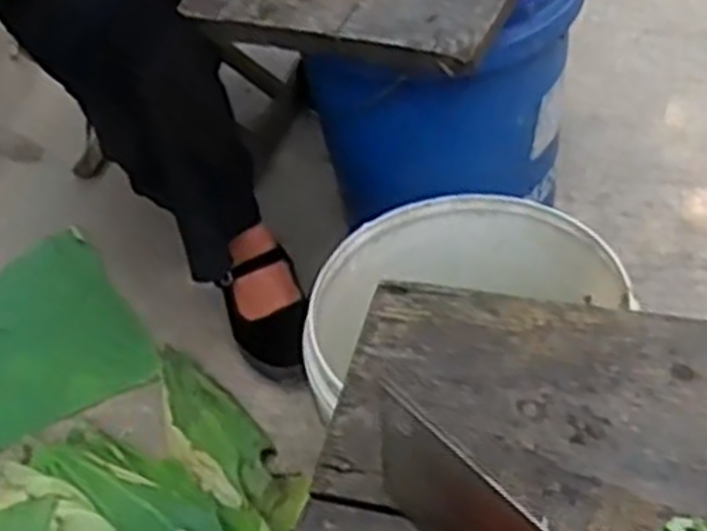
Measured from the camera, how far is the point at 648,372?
1.510 feet

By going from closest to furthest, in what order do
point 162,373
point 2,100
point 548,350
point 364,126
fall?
point 548,350 → point 364,126 → point 162,373 → point 2,100

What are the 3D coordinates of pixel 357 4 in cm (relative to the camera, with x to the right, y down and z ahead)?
(0.4, -23.4, 84.2)

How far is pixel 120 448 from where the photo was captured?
102.7 cm

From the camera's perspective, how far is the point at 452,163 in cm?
92.6

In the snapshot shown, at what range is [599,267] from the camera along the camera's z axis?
0.78 meters

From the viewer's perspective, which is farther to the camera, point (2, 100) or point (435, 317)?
point (2, 100)

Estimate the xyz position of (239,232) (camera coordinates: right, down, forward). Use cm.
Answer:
(-12.5, -3.7, 104.8)

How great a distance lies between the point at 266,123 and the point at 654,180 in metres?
0.55

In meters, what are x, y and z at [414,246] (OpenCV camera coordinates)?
(0.056, -0.018, 0.878)

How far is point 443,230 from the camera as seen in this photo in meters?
0.88

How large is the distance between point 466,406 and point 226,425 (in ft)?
2.04

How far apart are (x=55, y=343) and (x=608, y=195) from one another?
72.2 cm

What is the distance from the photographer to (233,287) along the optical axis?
108.6 cm

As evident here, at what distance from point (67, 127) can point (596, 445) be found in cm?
118.5

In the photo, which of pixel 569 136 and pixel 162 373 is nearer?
pixel 162 373

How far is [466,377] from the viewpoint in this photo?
18.63 inches

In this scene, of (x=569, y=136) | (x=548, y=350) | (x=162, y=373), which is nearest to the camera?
(x=548, y=350)

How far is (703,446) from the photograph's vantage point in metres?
0.43

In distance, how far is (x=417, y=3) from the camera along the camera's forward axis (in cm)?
83.8

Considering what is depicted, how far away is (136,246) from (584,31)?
2.524 ft

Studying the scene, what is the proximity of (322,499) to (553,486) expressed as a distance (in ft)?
0.34

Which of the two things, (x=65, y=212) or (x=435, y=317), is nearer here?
(x=435, y=317)
